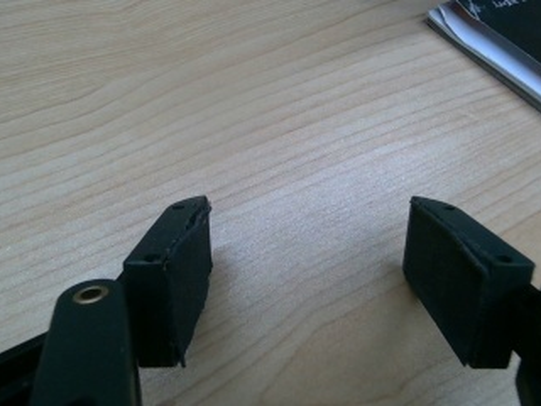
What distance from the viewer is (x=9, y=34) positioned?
162 millimetres

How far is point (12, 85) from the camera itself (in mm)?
145

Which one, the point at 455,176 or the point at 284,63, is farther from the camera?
the point at 284,63

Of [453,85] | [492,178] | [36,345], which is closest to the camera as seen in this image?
[36,345]

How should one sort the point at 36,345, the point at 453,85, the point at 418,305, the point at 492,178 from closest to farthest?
the point at 36,345, the point at 418,305, the point at 492,178, the point at 453,85

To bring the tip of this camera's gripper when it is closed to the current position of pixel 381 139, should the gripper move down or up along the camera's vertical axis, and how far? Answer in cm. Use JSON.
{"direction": "up", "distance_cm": 2.9}

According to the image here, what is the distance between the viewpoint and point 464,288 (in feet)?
0.23

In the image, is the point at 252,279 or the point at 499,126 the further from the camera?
the point at 499,126

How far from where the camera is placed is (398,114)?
5.41 inches

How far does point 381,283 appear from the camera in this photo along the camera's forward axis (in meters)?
0.10

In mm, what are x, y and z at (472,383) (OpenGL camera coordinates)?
(51, -45, -91)

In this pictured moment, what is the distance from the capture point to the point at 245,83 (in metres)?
0.14

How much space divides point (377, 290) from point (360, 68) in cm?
9.3

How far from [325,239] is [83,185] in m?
0.08

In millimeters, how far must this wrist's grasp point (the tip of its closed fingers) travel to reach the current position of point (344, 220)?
13

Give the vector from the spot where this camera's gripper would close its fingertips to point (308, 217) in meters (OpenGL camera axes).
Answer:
(0.001, 0.002, -0.003)

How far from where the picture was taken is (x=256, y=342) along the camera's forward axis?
9.7cm

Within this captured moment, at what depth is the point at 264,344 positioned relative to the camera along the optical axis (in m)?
0.10

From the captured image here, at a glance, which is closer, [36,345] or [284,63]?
[36,345]

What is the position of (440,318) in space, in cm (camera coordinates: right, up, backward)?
(3.6, -2.4, -7.7)

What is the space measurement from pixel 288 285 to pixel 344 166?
4.6 centimetres

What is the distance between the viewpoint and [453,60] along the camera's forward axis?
6.02 inches

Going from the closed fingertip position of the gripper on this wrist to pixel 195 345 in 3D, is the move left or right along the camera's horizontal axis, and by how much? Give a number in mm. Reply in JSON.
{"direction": "left", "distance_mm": 31}

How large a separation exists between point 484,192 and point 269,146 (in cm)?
7.4

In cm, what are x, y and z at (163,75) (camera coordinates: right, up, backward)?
(-4.3, 5.2, -14.8)

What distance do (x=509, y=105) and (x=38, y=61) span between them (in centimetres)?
19.1
